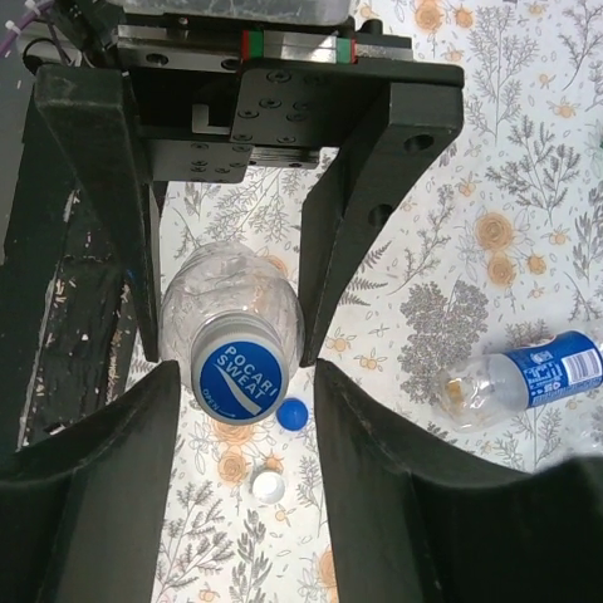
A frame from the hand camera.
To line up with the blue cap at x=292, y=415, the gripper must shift right.
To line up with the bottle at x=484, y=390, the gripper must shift right.
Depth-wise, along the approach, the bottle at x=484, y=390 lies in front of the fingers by 15.1 centimetres.
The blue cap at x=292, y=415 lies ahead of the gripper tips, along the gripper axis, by 14.1 centimetres.
